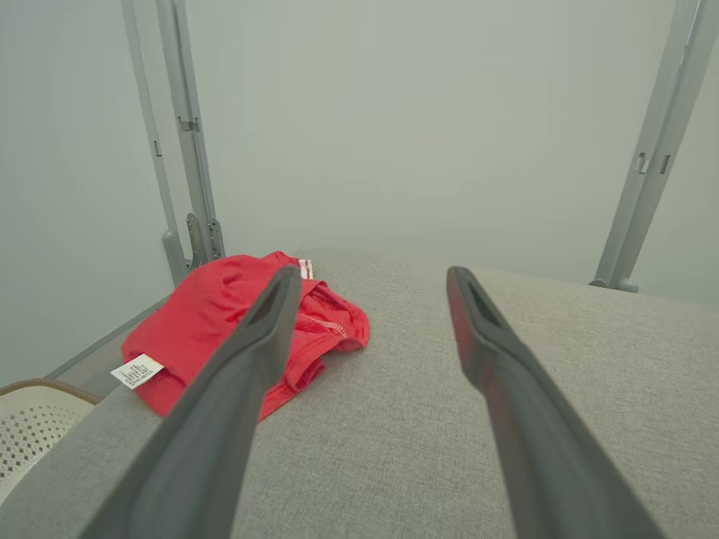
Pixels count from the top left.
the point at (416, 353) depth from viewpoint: 35 cm
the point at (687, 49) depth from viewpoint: 56 cm
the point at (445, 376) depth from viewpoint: 33 cm
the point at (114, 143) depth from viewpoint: 73 cm
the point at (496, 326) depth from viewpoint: 8 cm
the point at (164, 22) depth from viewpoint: 79 cm
